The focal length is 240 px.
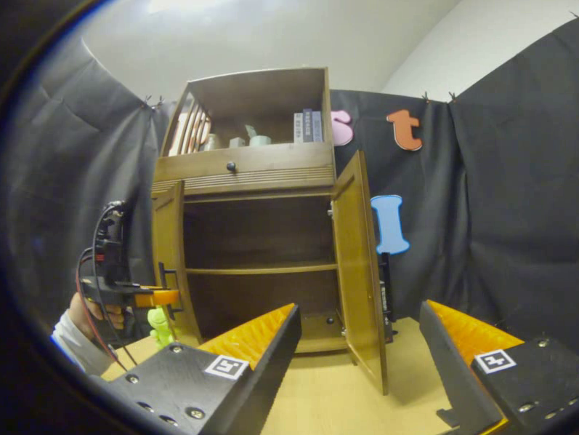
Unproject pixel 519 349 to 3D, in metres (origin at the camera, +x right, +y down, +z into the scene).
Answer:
(0.087, 0.067, 0.046)

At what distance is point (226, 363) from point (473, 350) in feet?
0.368

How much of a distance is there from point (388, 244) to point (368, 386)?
701mm

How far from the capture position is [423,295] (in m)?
0.936

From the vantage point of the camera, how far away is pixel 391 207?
99.7 cm

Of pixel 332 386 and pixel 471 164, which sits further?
pixel 471 164

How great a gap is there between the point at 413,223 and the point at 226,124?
1.072 m

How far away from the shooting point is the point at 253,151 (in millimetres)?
641

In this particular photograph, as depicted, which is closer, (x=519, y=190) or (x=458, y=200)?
(x=519, y=190)

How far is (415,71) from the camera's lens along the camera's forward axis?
59.40 inches

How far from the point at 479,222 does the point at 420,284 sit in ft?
1.550

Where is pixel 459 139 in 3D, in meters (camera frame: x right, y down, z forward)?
(0.967, -0.534, 1.028)

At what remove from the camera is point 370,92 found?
1.173 metres

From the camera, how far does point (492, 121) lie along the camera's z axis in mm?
726

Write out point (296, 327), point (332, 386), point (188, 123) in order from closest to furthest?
point (296, 327) < point (332, 386) < point (188, 123)

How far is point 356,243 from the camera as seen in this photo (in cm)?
40.8

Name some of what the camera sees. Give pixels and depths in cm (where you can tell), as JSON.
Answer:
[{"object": "wooden shoe cabinet", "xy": [246, 168], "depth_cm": 63.3}, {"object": "inner shelf", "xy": [261, 269]}, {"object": "light wooden floor", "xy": [333, 406]}]

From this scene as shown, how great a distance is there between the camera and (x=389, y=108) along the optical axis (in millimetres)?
1144
